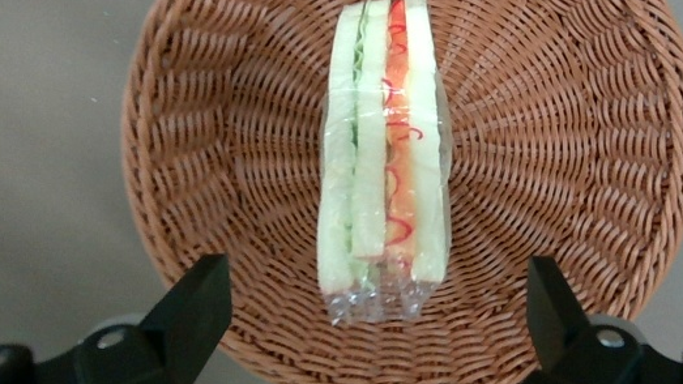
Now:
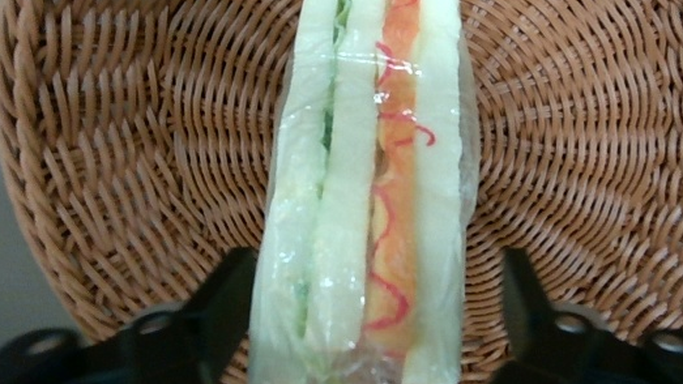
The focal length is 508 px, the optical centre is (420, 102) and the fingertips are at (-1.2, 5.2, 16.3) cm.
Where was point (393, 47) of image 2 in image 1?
[393, 81]
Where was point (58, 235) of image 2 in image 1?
[163, 231]
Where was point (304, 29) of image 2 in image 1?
[334, 73]
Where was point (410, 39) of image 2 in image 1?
[403, 75]
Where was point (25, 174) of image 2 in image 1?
[142, 186]
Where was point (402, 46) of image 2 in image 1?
[398, 79]
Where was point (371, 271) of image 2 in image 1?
[388, 214]
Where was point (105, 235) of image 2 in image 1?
[192, 233]
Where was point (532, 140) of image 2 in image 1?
[496, 144]
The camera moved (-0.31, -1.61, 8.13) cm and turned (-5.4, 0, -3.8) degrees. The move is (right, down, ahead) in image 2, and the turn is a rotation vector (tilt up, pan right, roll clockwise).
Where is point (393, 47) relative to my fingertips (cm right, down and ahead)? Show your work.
Match in image 1: (393, 81)
Lens distortion: small
With the camera's turn undone = (393, 81) rotated by (5.4, 0, 3.8) degrees = (396, 31)
Shift in y = 31 − 47 = -16 px
Pixels from centre = 31 − 102 = -71 px
Depth = (focal length × move down − pixels from centre × move ahead) ÷ shift = (508 × (-1.61) − (-71) × 8.13) ÷ (-16) = (-817.88 − (-577.23)) ÷ (-16) = -240.65 ÷ (-16) = 15.0 cm
Right of the camera = (x − centre x) × depth ÷ focal length = (393 − 420) × 15.0 ÷ 508 = -0.8 cm
Down from the camera = (y − centre y) × depth ÷ focal length = (47 − 102) × 15.0 ÷ 508 = -1.6 cm
Offset = (right, down, depth) − fingertips = (-0.8, -1.6, 15.0) − (-1.2, 5.2, 16.3) = (0.4, -6.8, -1.3) cm
If I closed now, would that point be between the fingertips? no
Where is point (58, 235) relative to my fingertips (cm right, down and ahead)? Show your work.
Match in image 1: (163, 231)
Lens distortion: small
With the camera's turn undone = (163, 231) rotated by (5.4, 0, 3.8) degrees = (161, 164)
Shift in x = 161 − 58 = 103 px
Pixels from centre = 161 − 420 = -259 px
Depth = (focal length × move right − pixels from centre × move ahead) ÷ shift = (508 × (-0.31) − (-259) × 8.13) ÷ 103 = (-157.48 − (-2105.67)) ÷ 103 = 1948.19 ÷ 103 = 18.9 cm
Right of the camera = (x − centre x) × depth ÷ focal length = (58 − 420) × 18.9 ÷ 508 = -13.5 cm
Down from the camera = (y − centre y) × depth ÷ focal length = (235 − 102) × 18.9 ÷ 508 = 4.9 cm
Offset = (right, down, depth) − fingertips = (-13.5, 4.9, 18.9) − (-1.2, 5.2, 16.3) = (-12.3, -0.3, 2.6) cm
If I closed now, would that point be between the fingertips? no
